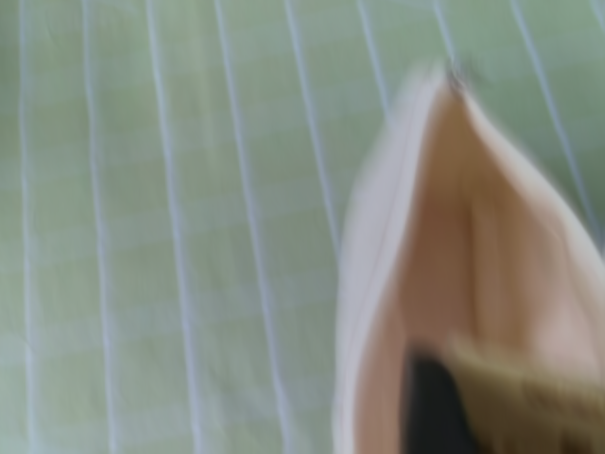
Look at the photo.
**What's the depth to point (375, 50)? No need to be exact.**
about 33 centimetres

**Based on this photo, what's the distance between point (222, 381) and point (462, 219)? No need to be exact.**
about 14 centimetres

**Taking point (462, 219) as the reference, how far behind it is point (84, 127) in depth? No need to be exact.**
about 5 centimetres

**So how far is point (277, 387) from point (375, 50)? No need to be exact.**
about 20 centimetres

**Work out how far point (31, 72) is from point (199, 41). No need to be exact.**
about 11 centimetres

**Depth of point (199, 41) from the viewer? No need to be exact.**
about 35 centimetres

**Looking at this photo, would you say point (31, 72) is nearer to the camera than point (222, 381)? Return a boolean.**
false

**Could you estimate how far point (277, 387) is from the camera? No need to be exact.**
about 28 centimetres

